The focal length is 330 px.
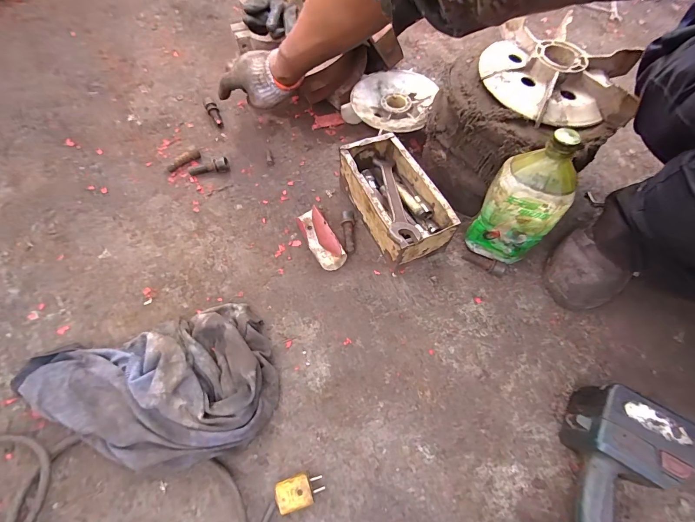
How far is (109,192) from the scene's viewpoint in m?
0.580

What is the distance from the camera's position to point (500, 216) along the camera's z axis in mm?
440

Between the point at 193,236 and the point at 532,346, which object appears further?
the point at 193,236

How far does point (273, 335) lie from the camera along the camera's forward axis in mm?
473

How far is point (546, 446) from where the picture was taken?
420 mm

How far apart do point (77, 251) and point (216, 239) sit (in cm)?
21.5

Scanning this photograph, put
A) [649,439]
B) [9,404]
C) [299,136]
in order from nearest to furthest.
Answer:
[649,439] < [9,404] < [299,136]

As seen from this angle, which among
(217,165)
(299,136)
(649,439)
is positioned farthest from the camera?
(299,136)

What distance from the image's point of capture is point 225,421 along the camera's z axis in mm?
372

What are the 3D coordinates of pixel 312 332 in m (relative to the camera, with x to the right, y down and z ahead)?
(-0.051, 0.103, 0.476)

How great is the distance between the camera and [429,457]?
408 millimetres

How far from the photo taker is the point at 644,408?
0.369 metres

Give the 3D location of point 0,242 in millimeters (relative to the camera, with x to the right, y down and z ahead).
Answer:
(-555, -29, 523)

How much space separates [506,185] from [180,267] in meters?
0.487

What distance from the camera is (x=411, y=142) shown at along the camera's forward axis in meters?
0.626

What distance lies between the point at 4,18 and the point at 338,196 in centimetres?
90.5

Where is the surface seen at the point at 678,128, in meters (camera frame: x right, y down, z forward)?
(0.313, -0.125, 0.309)

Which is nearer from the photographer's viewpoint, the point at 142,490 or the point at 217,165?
the point at 142,490

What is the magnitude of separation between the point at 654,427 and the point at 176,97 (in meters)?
0.935

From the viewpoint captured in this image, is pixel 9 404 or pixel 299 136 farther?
pixel 299 136

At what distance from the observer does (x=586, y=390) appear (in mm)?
416

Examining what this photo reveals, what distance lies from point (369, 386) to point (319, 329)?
0.104 metres

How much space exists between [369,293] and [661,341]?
430mm
